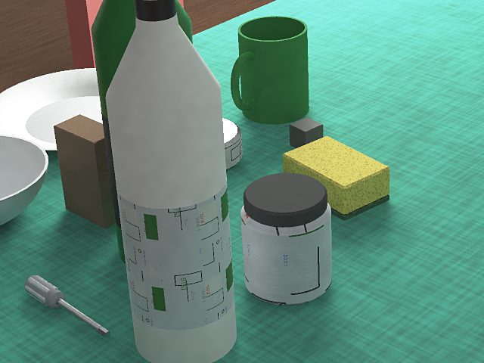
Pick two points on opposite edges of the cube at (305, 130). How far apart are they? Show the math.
Real size ≈ 4.0 cm
Opposite edges: (290, 137), (322, 124)
Apparent size = √((322 - 290)² + (137 - 124)²) = 35 px
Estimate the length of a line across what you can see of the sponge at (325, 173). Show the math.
Real size ≈ 11.5 cm
Opposite edges: (285, 153), (383, 202)
Apparent size = √((383 - 285)² + (202 - 153)²) = 110 px
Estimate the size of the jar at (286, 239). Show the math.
Real size ≈ 11.8 cm
Opposite edges: (285, 173), (287, 304)
Apparent size = √((287 - 285)² + (304 - 173)²) = 131 px
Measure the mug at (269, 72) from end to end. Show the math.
Real size ≈ 13.2 cm
Opposite edges: (268, 17), (270, 124)
Apparent size = √((270 - 268)² + (124 - 17)²) = 107 px
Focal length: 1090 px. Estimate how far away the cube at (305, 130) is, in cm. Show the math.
Depth = focal length × real size / apparent size = 1090 × 4.0 / 35 = 124.6 cm
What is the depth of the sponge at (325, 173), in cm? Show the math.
Depth = focal length × real size / apparent size = 1090 × 11.5 / 110 = 114.0 cm
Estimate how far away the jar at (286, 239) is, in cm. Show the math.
Depth = focal length × real size / apparent size = 1090 × 11.8 / 131 = 98.2 cm
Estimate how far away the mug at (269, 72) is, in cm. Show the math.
Depth = focal length × real size / apparent size = 1090 × 13.2 / 107 = 134.5 cm
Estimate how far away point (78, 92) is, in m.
1.39
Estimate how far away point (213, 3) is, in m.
3.64
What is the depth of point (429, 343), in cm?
92.0
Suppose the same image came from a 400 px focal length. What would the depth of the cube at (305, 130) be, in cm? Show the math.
Depth = focal length × real size / apparent size = 400 × 4.0 / 35 = 45.7 cm
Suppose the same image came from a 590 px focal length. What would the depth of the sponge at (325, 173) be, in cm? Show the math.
Depth = focal length × real size / apparent size = 590 × 11.5 / 110 = 61.7 cm
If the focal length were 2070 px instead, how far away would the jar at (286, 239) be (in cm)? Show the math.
Depth = focal length × real size / apparent size = 2070 × 11.8 / 131 = 186.5 cm
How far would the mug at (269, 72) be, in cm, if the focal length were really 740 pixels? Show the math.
Depth = focal length × real size / apparent size = 740 × 13.2 / 107 = 91.3 cm
